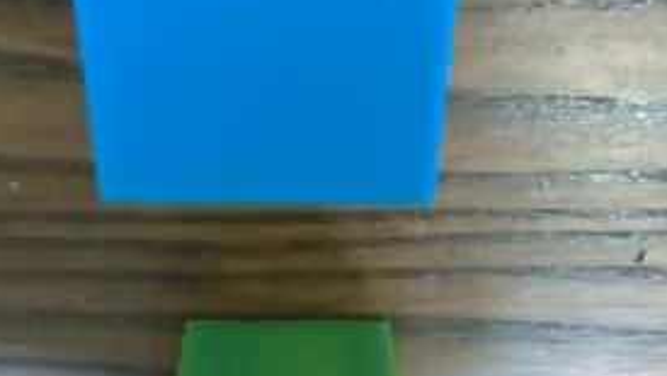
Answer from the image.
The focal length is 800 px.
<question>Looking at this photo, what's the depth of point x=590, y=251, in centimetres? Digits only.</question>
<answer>9.9</answer>
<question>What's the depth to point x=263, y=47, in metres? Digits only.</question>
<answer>0.056</answer>
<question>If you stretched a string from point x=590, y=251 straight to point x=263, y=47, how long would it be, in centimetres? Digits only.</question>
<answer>5.9</answer>
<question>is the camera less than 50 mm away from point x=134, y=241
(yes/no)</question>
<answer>No.</answer>
